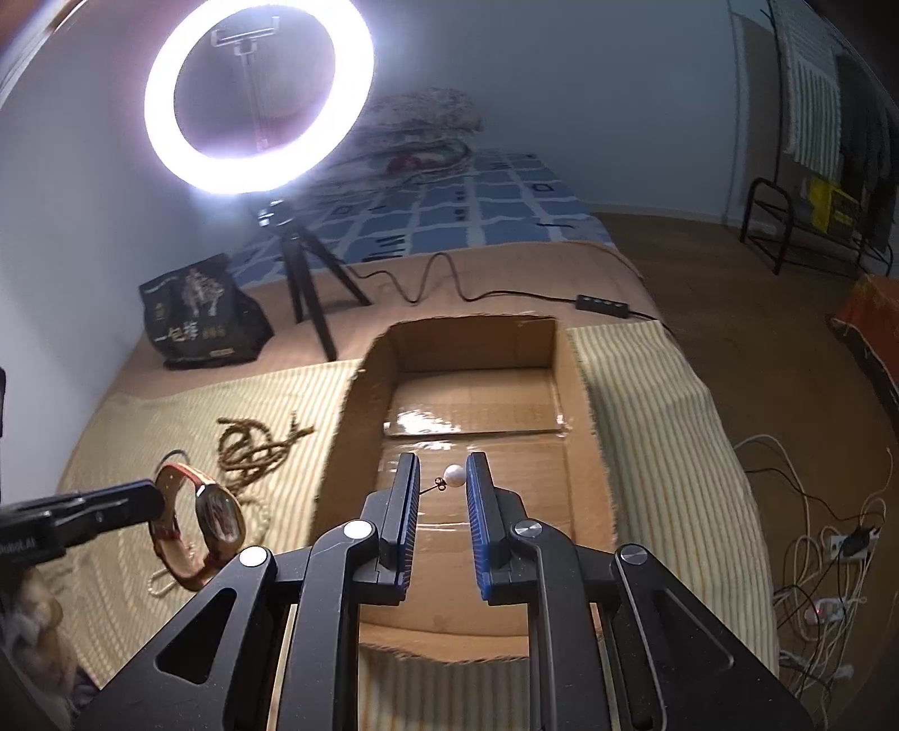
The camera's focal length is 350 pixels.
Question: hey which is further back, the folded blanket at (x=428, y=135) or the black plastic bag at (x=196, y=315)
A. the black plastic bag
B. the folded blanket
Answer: B.

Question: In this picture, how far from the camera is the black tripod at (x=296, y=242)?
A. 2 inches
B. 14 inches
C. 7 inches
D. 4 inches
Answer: B.

